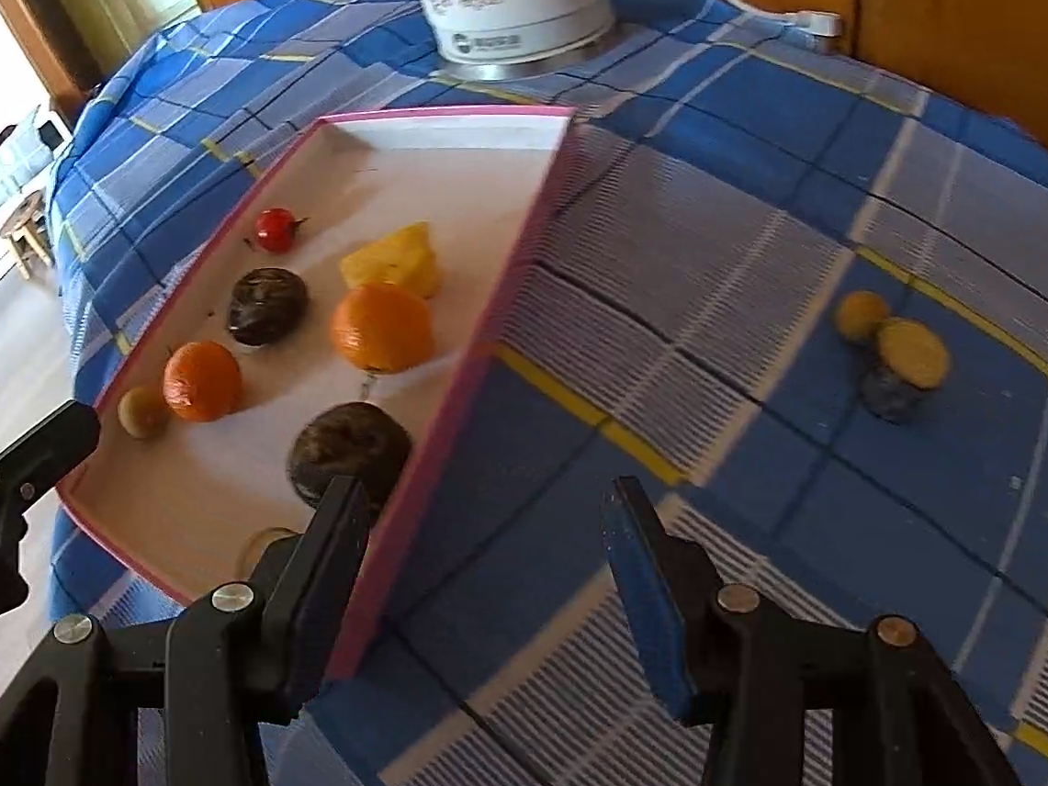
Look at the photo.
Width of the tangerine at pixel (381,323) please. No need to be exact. Approximately 4 cm.
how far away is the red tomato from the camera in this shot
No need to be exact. Approximately 31 cm.
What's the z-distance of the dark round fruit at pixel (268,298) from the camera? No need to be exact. Approximately 26 cm.
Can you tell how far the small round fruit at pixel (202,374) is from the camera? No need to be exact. Approximately 24 cm.
